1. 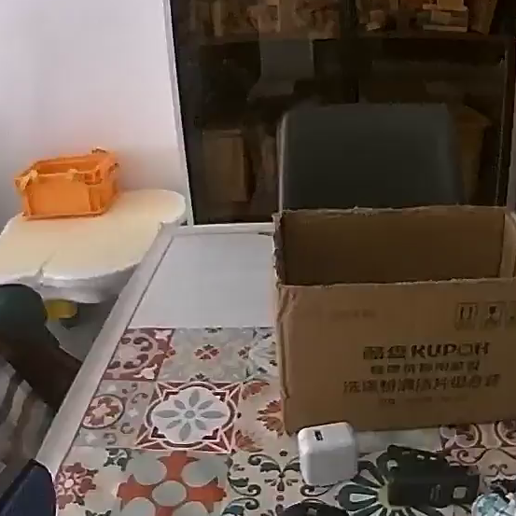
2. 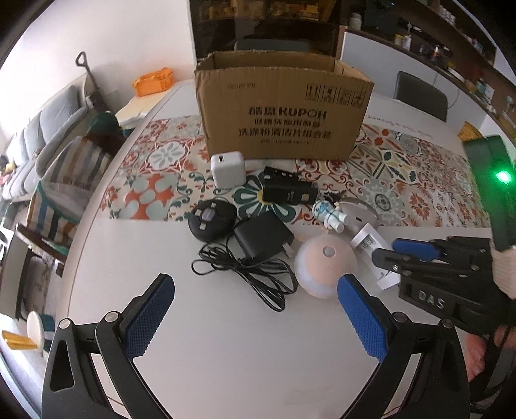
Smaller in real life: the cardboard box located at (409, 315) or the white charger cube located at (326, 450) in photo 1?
The white charger cube

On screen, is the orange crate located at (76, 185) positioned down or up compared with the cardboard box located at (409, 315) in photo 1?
Up

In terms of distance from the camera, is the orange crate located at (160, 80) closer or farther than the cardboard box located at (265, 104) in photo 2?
Farther

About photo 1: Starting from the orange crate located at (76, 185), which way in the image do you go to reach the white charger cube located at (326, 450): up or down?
Down

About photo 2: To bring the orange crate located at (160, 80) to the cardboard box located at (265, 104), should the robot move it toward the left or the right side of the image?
Right

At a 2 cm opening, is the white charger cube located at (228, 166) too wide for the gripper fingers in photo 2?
Yep

